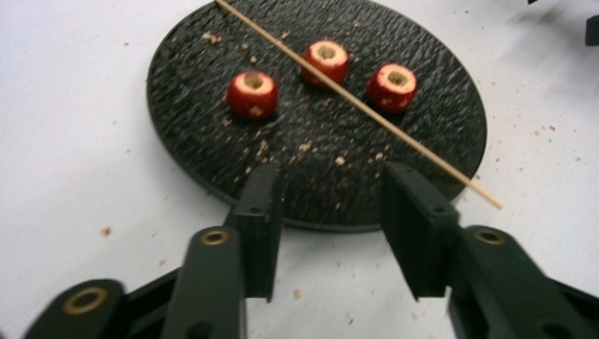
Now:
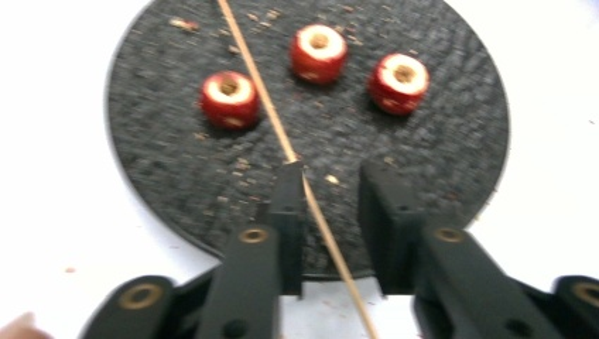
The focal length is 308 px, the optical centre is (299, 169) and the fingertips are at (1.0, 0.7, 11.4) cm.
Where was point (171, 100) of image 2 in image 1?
[202, 95]
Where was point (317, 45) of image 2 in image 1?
[324, 56]
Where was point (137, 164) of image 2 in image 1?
[176, 139]
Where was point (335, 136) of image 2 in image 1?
[341, 128]
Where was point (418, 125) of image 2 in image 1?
[411, 121]
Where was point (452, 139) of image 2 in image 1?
[440, 132]
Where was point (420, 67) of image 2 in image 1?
[410, 74]
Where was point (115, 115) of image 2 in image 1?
[154, 101]
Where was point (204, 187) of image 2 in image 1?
[230, 160]
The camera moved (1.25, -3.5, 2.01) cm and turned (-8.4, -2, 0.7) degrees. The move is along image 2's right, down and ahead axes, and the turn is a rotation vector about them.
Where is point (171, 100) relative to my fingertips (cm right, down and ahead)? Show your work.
Same point in image 1: (202, 95)
Lens distortion: small
With the camera's turn undone = (202, 95) rotated by (8.4, 2, -0.7) degrees = (208, 47)
Disparity in y = 47 − 100 = -53 px
Pixels from centre = 47 − 169 = -122 px
Depth = (focal length × move down − pixels from centre × move ahead) ÷ disparity = (308 × (-3.5) − (-122) × 2.01) ÷ (-53) = (-1078 − (-245.22)) ÷ (-53) = -832.78 ÷ (-53) = 15.7 cm
Right of the camera = (x − centre x) × depth ÷ focal length = (171 − 299) × 15.7 ÷ 308 = -6.5 cm
Down from the camera = (y − centre y) × depth ÷ focal length = (100 − 169) × 15.7 ÷ 308 = -3.5 cm
From the fingertips = (right, down, depth) − fingertips = (-6.5, -3.5, 15.7) − (1.0, 0.7, 11.4) = (-7.5, -4.2, 4.3) cm
Between the fingers? no
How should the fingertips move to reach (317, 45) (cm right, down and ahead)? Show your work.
Same point in image 1: (324, 56)
Lens distortion: small
With the camera's turn undone = (324, 56) rotated by (8.4, 2, -0.7) degrees = (335, 1)
Disparity in y = 1 − 45 = -44 px
Pixels from centre = 1 − 169 = -168 px
Depth = (focal length × move down − pixels from centre × move ahead) ÷ disparity = (308 × (-3.5) − (-168) × 2.01) ÷ (-44) = (-1078 − (-337.68)) ÷ (-44) = -740.32 ÷ (-44) = 16.8 cm
Right of the camera = (x − centre x) × depth ÷ focal length = (317 − 299) × 16.8 ÷ 308 = 1.0 cm
Down from the camera = (y − centre y) × depth ÷ focal length = (45 − 169) × 16.8 ÷ 308 = -6.8 cm
From the fingertips = (right, down, depth) − fingertips = (1.0, -6.8, 16.8) − (1.0, 0.7, 11.4) = (0.0, -7.5, 5.4) cm
Between the fingers? no
